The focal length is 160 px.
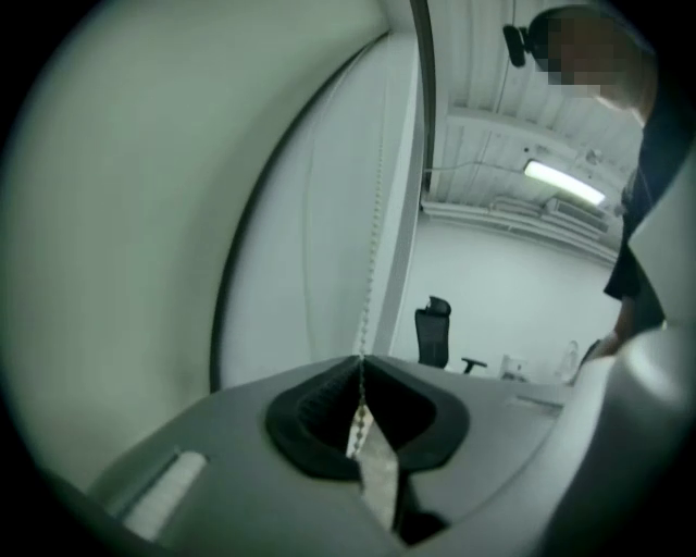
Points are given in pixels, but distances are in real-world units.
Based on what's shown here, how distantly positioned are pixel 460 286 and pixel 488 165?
157.0 cm

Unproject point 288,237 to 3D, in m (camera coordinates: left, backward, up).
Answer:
(0.066, -0.158, 0.038)

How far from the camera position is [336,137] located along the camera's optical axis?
0.559 ft

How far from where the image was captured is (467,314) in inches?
76.90

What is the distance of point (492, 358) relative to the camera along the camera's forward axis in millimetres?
1736

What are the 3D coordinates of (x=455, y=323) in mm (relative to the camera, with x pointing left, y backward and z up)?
(-1386, -1979, -669)

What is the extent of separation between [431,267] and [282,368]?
7.841 ft

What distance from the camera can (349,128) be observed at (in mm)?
169

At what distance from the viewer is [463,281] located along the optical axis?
2045 mm

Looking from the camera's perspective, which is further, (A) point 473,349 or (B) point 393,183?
(A) point 473,349

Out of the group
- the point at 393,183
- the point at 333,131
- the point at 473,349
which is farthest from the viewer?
the point at 473,349

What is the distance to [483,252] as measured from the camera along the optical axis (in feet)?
6.62

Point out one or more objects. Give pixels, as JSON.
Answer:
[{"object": "bead chain", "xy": [374, 251]}]

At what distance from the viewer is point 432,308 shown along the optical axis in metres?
1.24

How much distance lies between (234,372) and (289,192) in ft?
0.72

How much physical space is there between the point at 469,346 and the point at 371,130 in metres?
2.59

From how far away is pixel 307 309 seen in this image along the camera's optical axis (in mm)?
142

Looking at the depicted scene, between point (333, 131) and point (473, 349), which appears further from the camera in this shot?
point (473, 349)
